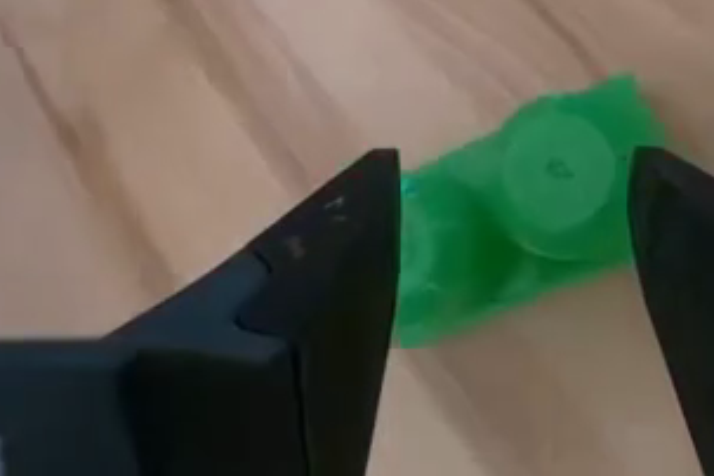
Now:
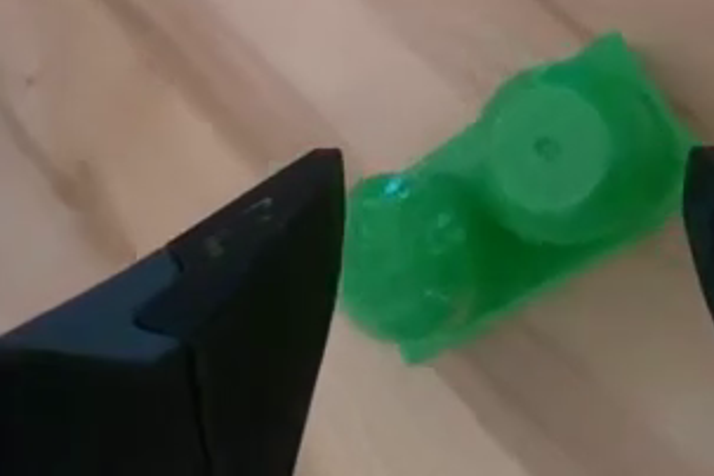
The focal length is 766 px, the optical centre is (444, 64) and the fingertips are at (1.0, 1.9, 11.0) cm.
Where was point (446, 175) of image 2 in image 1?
[457, 180]
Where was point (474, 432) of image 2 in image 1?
[438, 420]
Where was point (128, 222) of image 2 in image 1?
[132, 186]
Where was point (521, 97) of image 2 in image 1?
[538, 120]
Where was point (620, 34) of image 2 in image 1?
[634, 75]
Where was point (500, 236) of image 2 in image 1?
[500, 243]
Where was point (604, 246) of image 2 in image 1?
[593, 265]
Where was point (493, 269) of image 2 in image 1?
[486, 271]
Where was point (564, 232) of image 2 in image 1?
[560, 247]
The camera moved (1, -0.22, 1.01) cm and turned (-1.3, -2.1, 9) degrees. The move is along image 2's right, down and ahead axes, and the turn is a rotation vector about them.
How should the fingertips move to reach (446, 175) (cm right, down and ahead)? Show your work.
Same point in image 1: (457, 180)
Lens distortion: small
With the camera's turn undone = (457, 180) rotated by (1.3, 2.1, -9) degrees = (502, 157)
Disparity in x = 502 - 446 = 56 px
Pixels from centre = 502 - 444 = 58 px
Depth = (focal length * move right - pixels from centre * move ahead) / disparity = (766 * 1 - 58 * 1.01) / 56 = (766 - 58.58) / 56 = 707.42 / 56 = 12.6 cm
Right of the camera = (x - centre x) * depth / focal length = (446 - 444) * 12.6 / 766 = 0.0 cm
Down from the camera = (y - centre y) * depth / focal length = (175 - 64) * 12.6 / 766 = 1.8 cm
Offset = (right, down, depth) - fingertips = (0.0, 1.8, 12.6) - (1.0, 1.9, 11.0) = (-1.0, -0.1, 1.6) cm
Is that point where the fingertips would close? no
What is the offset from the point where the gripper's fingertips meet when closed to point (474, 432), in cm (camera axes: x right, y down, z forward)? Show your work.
Same point in image 1: (438, 420)
Lens distortion: small
With the camera's turn undone = (438, 420) rotated by (1.3, 2.1, -9) degrees = (520, 394)
Disparity in x = 520 - 474 = 46 px
Pixels from centre = 520 - 444 = 76 px
Depth = (focal length * move right - pixels from centre * move ahead) / disparity = (766 * 1 - 76 * 1.01) / 46 = (766 - 76.76) / 46 = 689.24 / 46 = 15.0 cm
Right of the camera = (x - centre x) * depth / focal length = (474 - 444) * 15.0 / 766 = 0.6 cm
Down from the camera = (y - centre y) * depth / focal length = (432 - 64) * 15.0 / 766 = 7.2 cm
Offset = (right, down, depth) - fingertips = (0.6, 7.2, 15.0) - (1.0, 1.9, 11.0) = (-0.4, 5.3, 4.0) cm
Is that point where the fingertips would close? no
